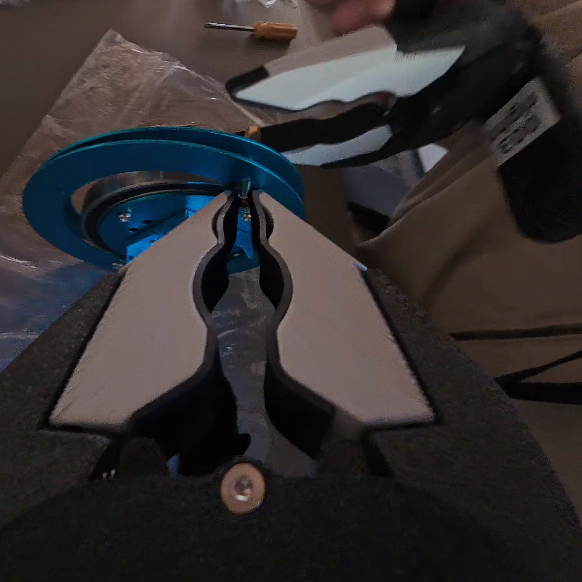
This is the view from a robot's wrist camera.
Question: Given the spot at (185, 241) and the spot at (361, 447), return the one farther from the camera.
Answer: The spot at (185, 241)

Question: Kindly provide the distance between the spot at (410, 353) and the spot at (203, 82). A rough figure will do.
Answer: 0.33 meters

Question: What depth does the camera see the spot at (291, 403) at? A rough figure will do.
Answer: 0.08 meters

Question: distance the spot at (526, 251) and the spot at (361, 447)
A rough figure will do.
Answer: 0.31 meters

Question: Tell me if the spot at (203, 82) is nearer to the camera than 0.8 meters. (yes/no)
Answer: Yes

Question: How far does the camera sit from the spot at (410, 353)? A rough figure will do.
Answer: 0.08 meters

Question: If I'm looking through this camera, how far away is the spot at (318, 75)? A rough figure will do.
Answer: 0.14 meters

